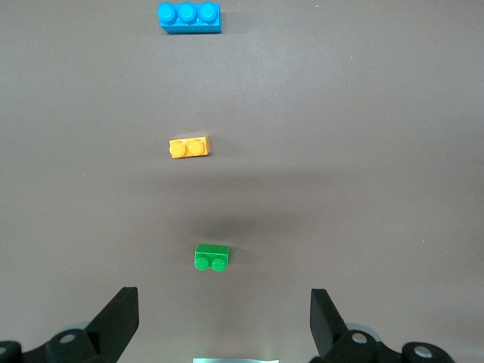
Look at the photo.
<question>How broad is the green brick at pixel column 212, row 256?</question>
<answer>6.4 cm, roughly.</answer>
<question>Depth check: which is nearer the camera, the yellow block or the blue three-stud brick at pixel column 190, row 16?</question>
<answer>That's the blue three-stud brick.</answer>
